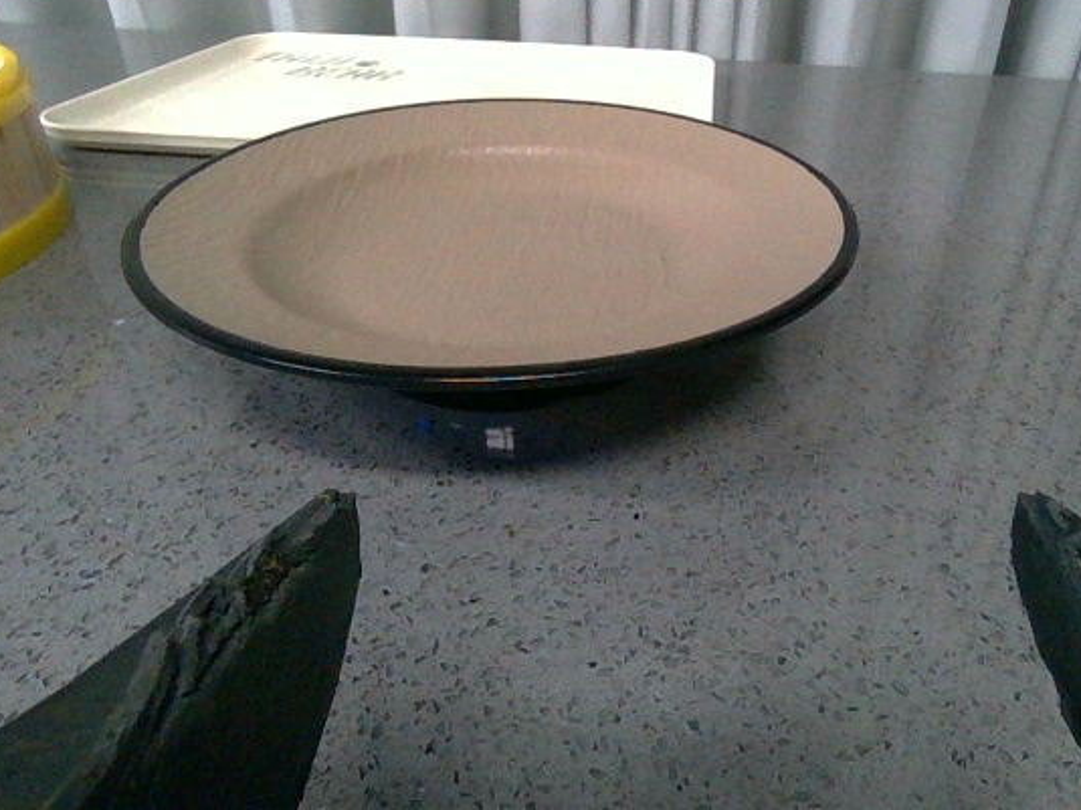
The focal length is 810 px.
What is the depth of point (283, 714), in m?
0.082
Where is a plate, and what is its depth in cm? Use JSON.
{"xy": [492, 227], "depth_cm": 31.0}
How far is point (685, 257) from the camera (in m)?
0.282
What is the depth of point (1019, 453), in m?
0.233
